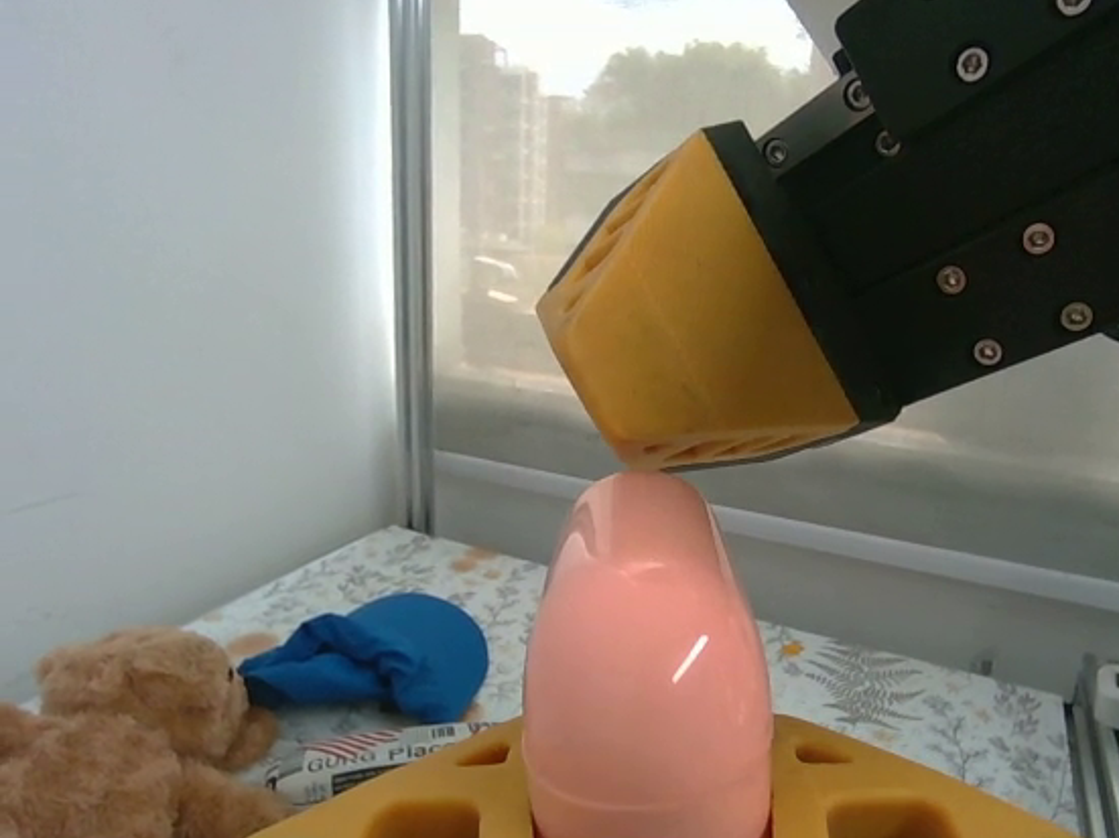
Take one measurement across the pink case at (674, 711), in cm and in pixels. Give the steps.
Real span ≈ 2.1 cm
Opposite edges: (524, 711), (770, 711)
Span in the image = 770 − 524 = 246 px
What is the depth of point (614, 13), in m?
0.781
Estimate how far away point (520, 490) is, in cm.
96.9
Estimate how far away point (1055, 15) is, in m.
0.118
